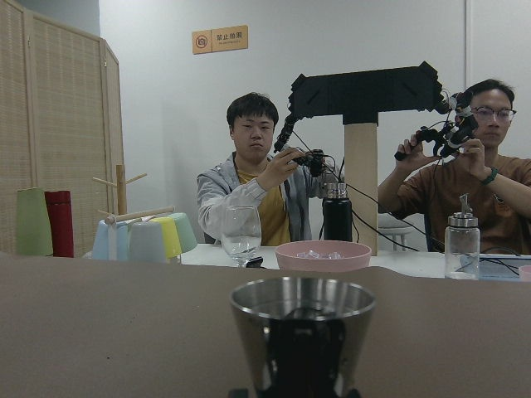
1. Does the small sign at (224, 39) measure less than 0.3 metres from side to side? Answer in JSON.
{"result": true}
2. Say which is more distant from the camera: the small sign at (224, 39) or the pink bowl at (345, 263). Answer in JSON.
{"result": "small sign"}
3. Between the small sign at (224, 39) and the pink bowl at (345, 263), how far is it in m? Answer in JSON.
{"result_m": 2.26}
4. How long is the small sign at (224, 39) from one end to the other in m? Answer in JSON.
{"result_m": 0.39}
